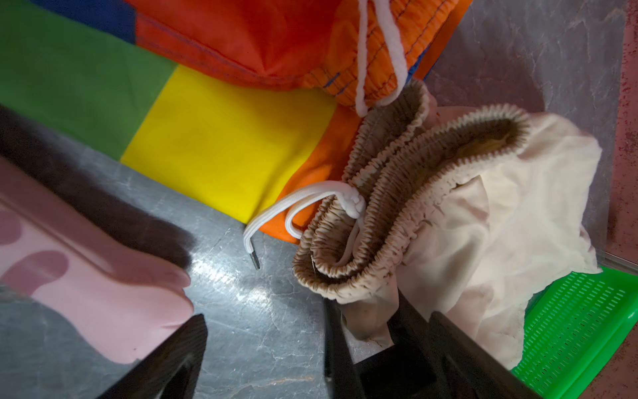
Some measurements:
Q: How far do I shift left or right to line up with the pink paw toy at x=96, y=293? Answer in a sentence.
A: The off-center distance of the pink paw toy at x=96, y=293 from the gripper centerline is 9.7 cm to the left.
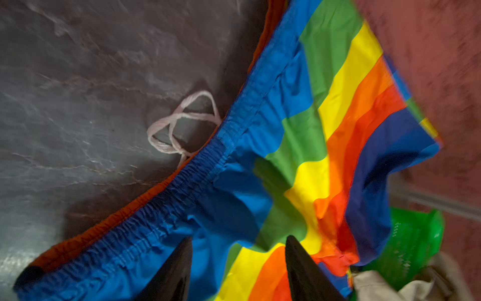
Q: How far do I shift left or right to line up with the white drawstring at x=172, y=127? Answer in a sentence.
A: The off-center distance of the white drawstring at x=172, y=127 from the gripper centerline is 5.7 cm to the left.
